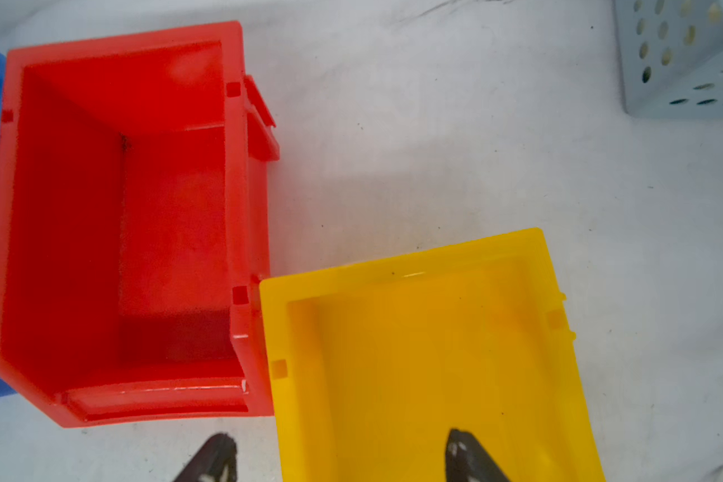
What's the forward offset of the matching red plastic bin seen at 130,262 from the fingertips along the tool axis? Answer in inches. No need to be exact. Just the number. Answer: 6
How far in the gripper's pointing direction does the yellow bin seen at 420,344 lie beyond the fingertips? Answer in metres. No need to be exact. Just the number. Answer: 0.11
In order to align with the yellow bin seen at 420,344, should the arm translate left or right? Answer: right
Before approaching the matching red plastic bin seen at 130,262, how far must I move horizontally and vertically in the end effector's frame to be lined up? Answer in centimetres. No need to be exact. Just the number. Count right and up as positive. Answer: [-14, -3]
